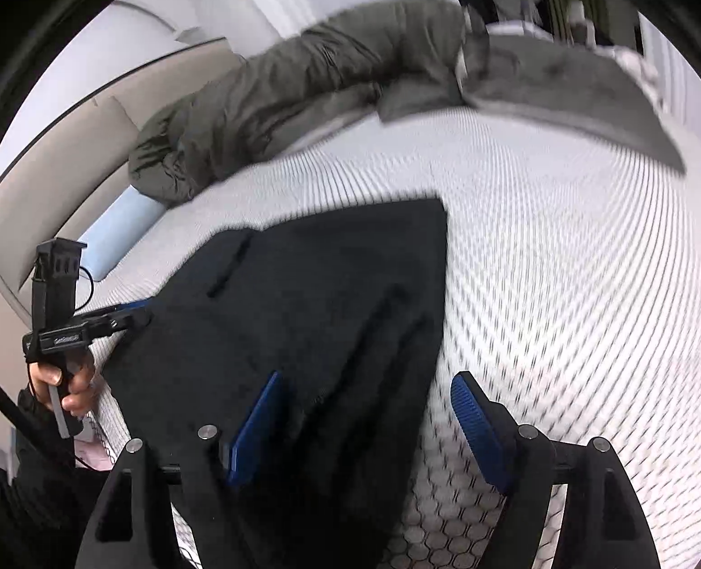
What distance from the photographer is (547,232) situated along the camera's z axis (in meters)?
0.189

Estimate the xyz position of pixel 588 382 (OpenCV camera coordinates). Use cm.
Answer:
(13.5, 5.4, 10.9)

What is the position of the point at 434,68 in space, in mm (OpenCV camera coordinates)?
(162, -444, 422)

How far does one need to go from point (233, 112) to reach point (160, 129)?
34.8 centimetres

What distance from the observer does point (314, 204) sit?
14.43 inches

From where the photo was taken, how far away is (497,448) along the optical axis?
5.7 cm

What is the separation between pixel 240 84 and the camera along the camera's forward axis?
50.4 cm

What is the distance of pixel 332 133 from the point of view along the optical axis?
0.527 metres

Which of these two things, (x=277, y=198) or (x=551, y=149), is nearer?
(x=551, y=149)

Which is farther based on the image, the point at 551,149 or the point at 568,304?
the point at 551,149

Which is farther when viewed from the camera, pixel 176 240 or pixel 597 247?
pixel 176 240

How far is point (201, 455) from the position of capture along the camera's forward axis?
0.057m

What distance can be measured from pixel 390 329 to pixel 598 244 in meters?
0.195

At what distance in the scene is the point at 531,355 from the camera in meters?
0.133

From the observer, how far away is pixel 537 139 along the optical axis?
0.303 meters

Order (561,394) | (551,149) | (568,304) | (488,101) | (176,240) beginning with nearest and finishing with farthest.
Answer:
(561,394) < (568,304) < (551,149) < (488,101) < (176,240)

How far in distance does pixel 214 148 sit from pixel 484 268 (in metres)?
0.686

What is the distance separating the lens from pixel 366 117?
0.535 meters

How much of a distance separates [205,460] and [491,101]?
58.7cm

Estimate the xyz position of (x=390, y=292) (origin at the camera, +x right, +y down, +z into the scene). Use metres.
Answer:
(0.023, 0.004, 0.159)

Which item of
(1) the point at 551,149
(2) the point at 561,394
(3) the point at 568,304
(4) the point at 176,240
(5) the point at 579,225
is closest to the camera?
(2) the point at 561,394

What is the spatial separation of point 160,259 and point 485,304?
560 mm

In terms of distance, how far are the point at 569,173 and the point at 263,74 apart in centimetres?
63.1
